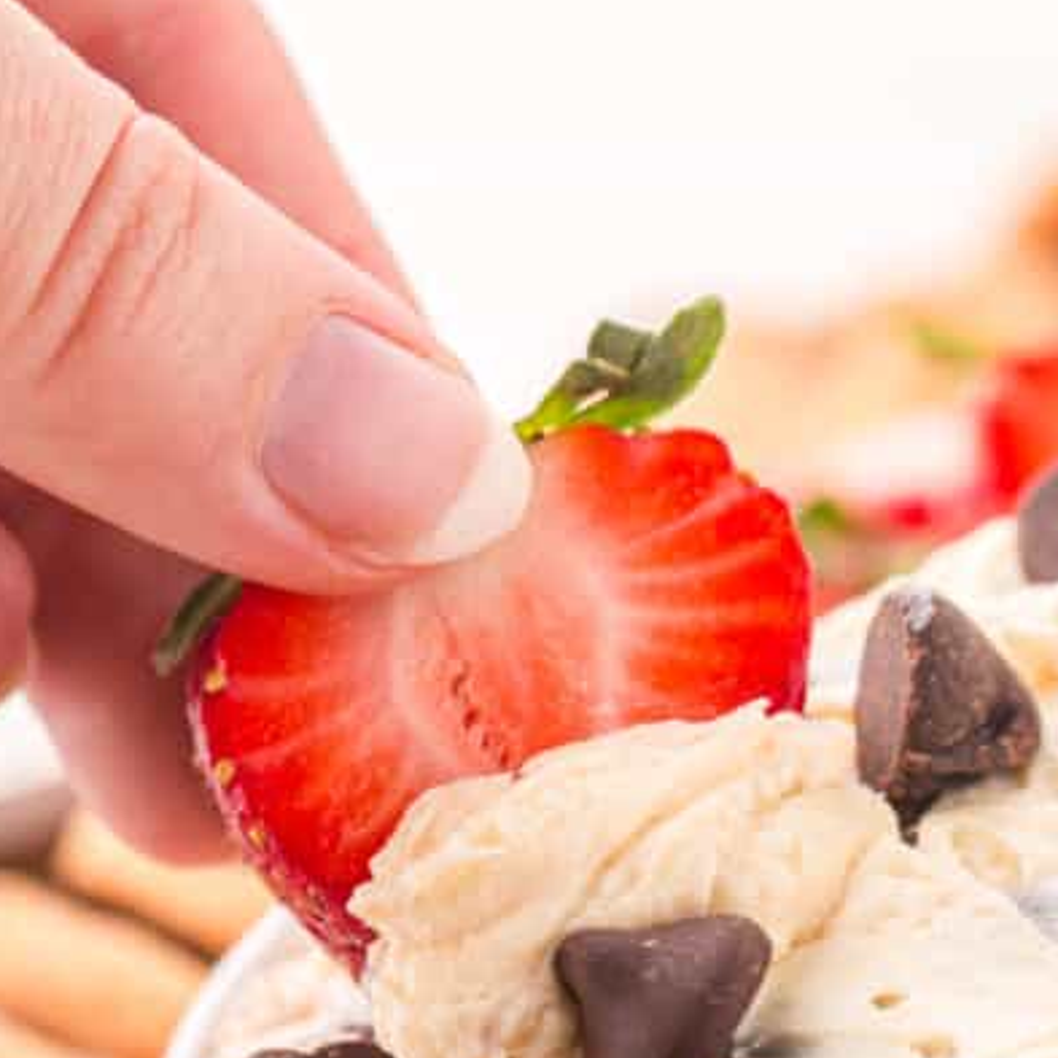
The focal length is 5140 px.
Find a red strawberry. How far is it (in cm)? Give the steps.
Position in the image: (507, 631)
Edges: (222, 806), (757, 485)
Size in the image = √((757 - 222)² + (806 - 485)²) = 624 px
True size ≈ 3.6 cm
Distance from the camera = focal length × true size / size in the image = 5140 × 3.6 / 624 = 29.7 cm
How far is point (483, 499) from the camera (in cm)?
28.9
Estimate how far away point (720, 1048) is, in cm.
27.7
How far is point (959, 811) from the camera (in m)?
0.292
